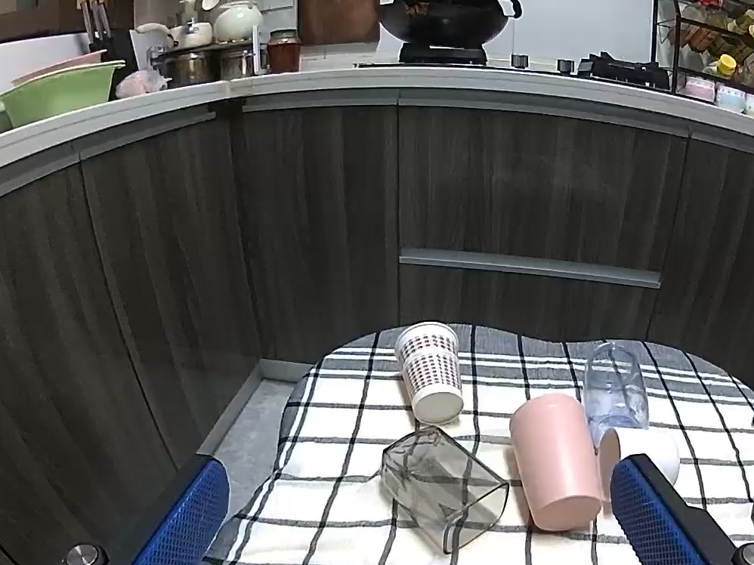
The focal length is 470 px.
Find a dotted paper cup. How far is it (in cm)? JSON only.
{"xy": [426, 347], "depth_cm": 48.5}
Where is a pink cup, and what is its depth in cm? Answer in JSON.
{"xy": [552, 443], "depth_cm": 36.7}
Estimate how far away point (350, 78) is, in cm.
80.5
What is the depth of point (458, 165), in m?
0.886
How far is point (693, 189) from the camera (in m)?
0.816
